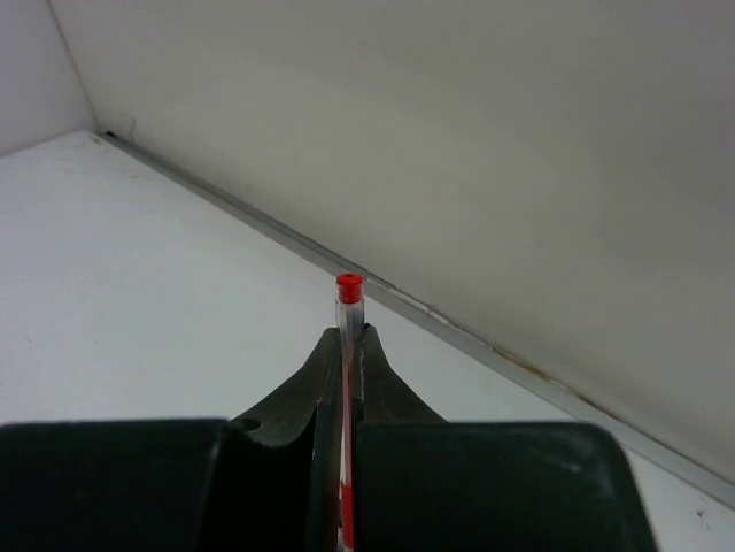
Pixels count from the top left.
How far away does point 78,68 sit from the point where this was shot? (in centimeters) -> The distance between the lens and point 78,68 is 74.1 cm.
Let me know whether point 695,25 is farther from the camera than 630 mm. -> no
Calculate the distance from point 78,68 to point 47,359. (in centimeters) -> In the real scene, point 78,68 and point 47,359 are separated by 54.6 cm, point to point.
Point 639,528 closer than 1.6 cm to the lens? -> no
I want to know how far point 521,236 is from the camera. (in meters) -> Seen from the camera, point 521,236 lies at a depth of 0.403 m.
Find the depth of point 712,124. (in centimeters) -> Point 712,124 sits 27.8 cm from the camera.
